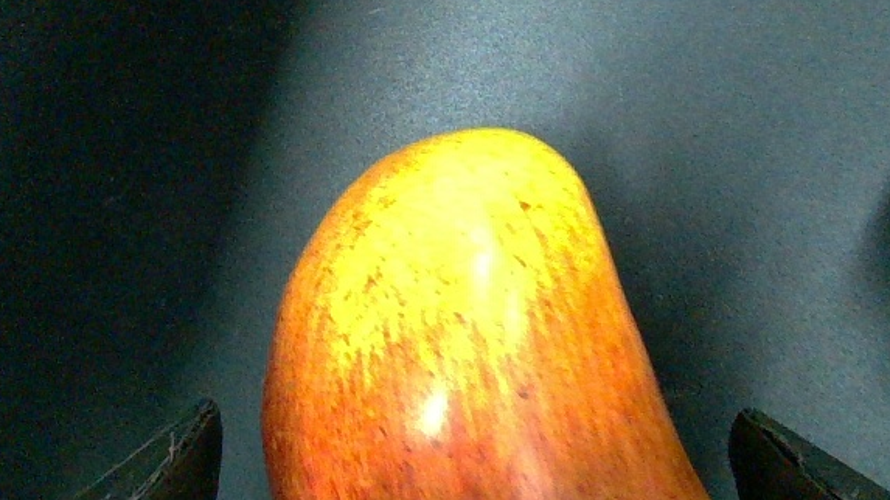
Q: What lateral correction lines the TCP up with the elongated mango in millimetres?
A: left by 2 millimeters
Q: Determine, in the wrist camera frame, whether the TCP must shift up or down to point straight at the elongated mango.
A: up
